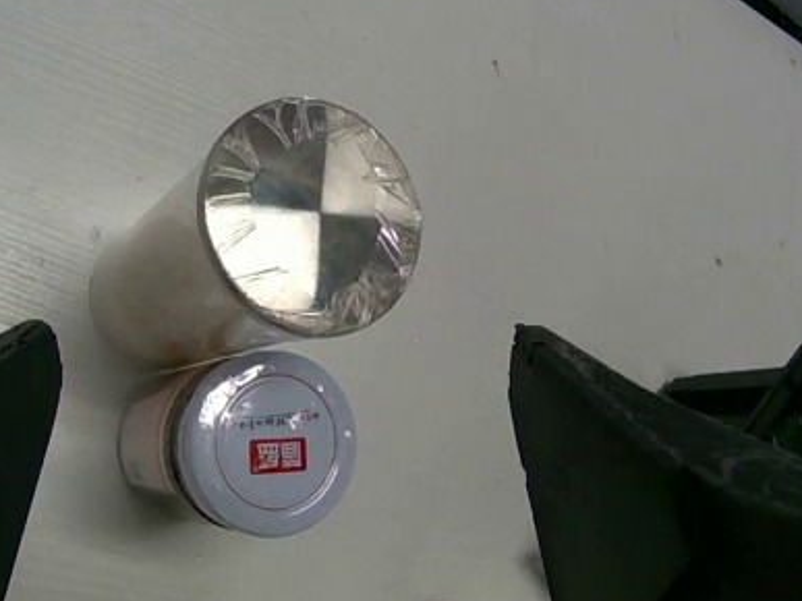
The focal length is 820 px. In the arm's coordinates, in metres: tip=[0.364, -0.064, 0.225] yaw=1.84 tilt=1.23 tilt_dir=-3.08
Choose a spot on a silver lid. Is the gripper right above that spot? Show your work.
Silver lid: pixel (309, 202)
Spot straight below the gripper: (46, 422)
Error right in the image: about 0.037 m
Error up in the image: about 0.051 m
Image right, in the arm's axes = (cos(yaw), sin(yaw)) = (cos(1.84), sin(1.84)) = (-0.266, 0.964)
Image up, in the arm's axes = (-sin(yaw), cos(yaw)) = (-0.964, -0.266)
Move = error right * image right + error up * image up = 0.037 * (-0.266, 0.964) + 0.051 * (-0.964, -0.266) = (-0.059, 0.022) m
Target = tip + move = (0.364, -0.064) + (-0.059, 0.022) = (0.305, -0.042) m
Distance to move = sqrt((-0.059)^2 + 0.022^2) = 0.063 m
Lined up (within 0.02 m)? 0.063 >= 0.02, so no
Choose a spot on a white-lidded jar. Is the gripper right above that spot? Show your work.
White-lidded jar: pixel (245, 438)
Spot straight below the gripper: (46, 422)
Error right in the image: about 0.046 m
Error up in the image: about -0.011 m
Image right, in the arm's axes = (cos(yaw), sin(yaw)) = (cos(1.84), sin(1.84)) = (-0.266, 0.964)
Image up, in the arm's axes = (-sin(yaw), cos(yaw)) = (-0.964, -0.266)
Move = error right * image right + error up * image up = 0.046 * (-0.266, 0.964) + (-0.011) * (-0.964, -0.266) = (-0.002, 0.047) m
Target = tip + move = (0.364, -0.064) + (-0.002, 0.047) = (0.362, -0.017) m
Distance to move = sqrt((-0.002)^2 + 0.047^2) = 0.047 m
Lined up (within 0.02 m)? 0.047 >= 0.02, so no
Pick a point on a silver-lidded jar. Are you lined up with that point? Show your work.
Silver-lidded jar: pixel (287, 241)
Spot straight below the gripper: (46, 422)
Error right in the image: about 0.030 m
Error up in the image: about 0.038 m
Image right, in the arm's axes = (cos(yaw), sin(yaw)) = (cos(1.84), sin(1.84)) = (-0.266, 0.964)
Image up, in the arm's axes = (-sin(yaw), cos(yaw)) = (-0.964, -0.266)
Move = error right * image right + error up * image up = 0.030 * (-0.266, 0.964) + 0.038 * (-0.964, -0.266) = (-0.045, 0.019) m
Target = tip + move = (0.364, -0.064) + (-0.045, 0.019) = (0.319, -0.045) m
Distance to move = sqrt((-0.045)^2 + 0.019^2) = 0.049 m
Lined up (within 0.02 m)? 0.049 >= 0.02, so no
